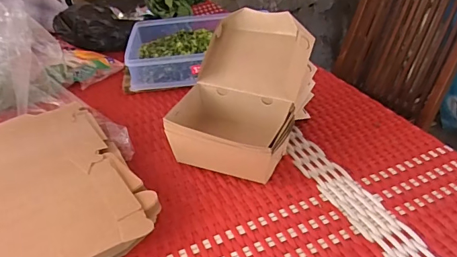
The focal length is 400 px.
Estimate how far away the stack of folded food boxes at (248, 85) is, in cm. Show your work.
Edges: (290, 13), (201, 168)
True size ≈ 22.8 cm
Size in the image = √((290 - 201)² + (168 - 13)²) = 179 px
Depth = focal length × true size / size in the image = 400 × 22.8 / 179 = 50.9 cm
